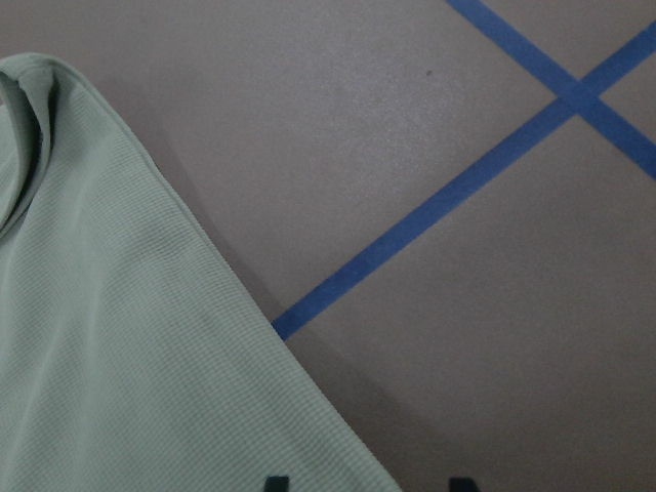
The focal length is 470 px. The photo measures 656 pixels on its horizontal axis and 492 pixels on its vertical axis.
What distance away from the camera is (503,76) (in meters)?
0.203

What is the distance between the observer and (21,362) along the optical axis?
23.2 centimetres

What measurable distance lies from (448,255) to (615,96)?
0.090 meters

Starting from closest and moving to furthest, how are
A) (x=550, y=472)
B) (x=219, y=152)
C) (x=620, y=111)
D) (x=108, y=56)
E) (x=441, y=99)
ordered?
(x=550, y=472) < (x=620, y=111) < (x=441, y=99) < (x=219, y=152) < (x=108, y=56)

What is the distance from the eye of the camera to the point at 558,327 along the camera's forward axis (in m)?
0.170

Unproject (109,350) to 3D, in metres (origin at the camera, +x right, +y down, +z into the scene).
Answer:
(-0.099, 0.048, 0.213)

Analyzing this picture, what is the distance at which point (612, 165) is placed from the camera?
17.9 centimetres

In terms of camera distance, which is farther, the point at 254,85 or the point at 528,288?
the point at 254,85

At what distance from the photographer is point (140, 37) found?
280 millimetres

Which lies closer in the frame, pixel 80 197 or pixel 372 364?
pixel 372 364

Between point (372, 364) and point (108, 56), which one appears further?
point (108, 56)

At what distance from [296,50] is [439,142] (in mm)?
92

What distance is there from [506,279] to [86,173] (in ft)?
0.699

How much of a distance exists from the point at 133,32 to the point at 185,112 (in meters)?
0.075

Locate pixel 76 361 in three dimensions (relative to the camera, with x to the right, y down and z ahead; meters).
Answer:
(-0.117, 0.054, 0.219)

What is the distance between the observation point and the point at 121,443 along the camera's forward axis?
0.651ft

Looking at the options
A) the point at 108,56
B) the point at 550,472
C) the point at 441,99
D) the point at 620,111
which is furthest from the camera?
the point at 108,56

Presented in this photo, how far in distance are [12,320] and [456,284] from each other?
0.218 meters

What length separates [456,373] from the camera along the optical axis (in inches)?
6.94

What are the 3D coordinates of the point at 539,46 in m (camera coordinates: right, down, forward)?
(0.089, -0.084, 0.201)

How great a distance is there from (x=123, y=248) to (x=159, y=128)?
0.071 metres

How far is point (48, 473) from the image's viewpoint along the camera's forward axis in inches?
8.07

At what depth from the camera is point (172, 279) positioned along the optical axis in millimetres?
215
